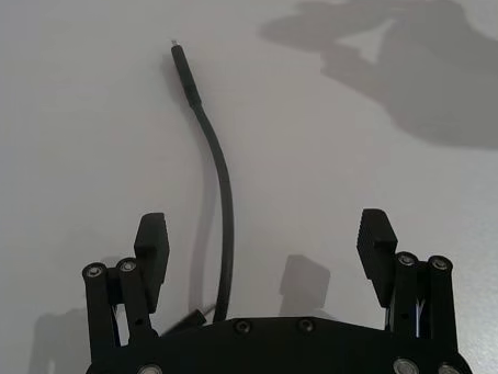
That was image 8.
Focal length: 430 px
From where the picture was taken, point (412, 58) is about 0.247 m away.
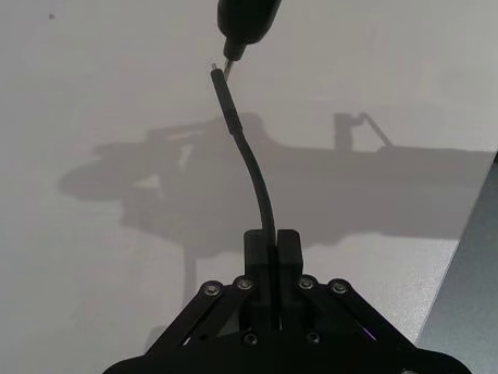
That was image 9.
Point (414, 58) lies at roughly 0.311 m from the camera.
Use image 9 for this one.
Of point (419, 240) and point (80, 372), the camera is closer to point (80, 372).
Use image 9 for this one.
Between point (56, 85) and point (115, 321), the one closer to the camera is point (115, 321).
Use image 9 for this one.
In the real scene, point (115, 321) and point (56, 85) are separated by 0.178 m, point to point.
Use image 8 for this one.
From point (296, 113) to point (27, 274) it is 0.148 m.
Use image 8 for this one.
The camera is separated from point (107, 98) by 0.233 m.
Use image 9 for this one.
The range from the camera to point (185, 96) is 0.295 m.
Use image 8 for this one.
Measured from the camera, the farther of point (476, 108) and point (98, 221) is point (476, 108).
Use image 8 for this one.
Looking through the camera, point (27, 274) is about 0.184 m away.
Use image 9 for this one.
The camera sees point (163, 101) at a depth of 0.292 m.
